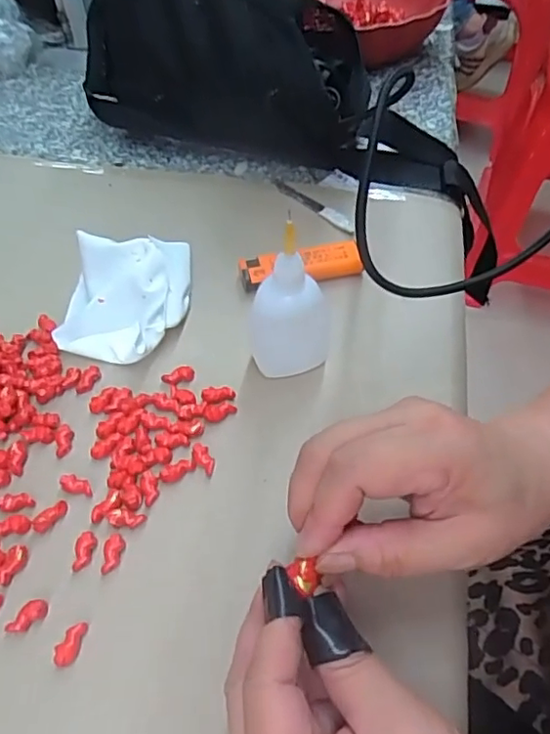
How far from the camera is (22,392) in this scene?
0.332 meters

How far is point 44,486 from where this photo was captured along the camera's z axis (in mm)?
300

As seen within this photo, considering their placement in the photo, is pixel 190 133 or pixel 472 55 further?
pixel 472 55

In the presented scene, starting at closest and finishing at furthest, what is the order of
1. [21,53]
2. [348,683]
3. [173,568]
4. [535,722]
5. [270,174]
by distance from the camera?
[348,683] < [173,568] < [535,722] < [270,174] < [21,53]

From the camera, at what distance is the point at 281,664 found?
191 mm

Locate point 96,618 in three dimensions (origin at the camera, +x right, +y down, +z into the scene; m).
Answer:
(-0.079, 0.111, 0.258)

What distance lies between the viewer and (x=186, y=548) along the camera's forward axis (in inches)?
10.93

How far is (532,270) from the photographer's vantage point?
4.160 ft

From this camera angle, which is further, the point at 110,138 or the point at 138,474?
the point at 110,138

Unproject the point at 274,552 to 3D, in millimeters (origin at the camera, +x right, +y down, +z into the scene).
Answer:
(0, 87, 274)

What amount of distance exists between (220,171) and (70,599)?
13.24 inches

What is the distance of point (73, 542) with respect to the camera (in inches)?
11.07

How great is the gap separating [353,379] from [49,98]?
16.72 inches

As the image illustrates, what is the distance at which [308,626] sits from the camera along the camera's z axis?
0.209 meters

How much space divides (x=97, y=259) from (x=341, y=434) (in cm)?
21.7

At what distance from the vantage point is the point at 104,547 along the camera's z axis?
0.914 feet

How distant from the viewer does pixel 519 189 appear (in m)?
1.202

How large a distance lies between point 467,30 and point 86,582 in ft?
5.438

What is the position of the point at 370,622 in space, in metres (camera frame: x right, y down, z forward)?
(0.043, 0.113, 0.259)

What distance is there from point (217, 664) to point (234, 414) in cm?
12.6

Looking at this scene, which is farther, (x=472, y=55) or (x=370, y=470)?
(x=472, y=55)

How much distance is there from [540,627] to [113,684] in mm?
258

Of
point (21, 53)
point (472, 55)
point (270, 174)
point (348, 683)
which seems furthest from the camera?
point (472, 55)
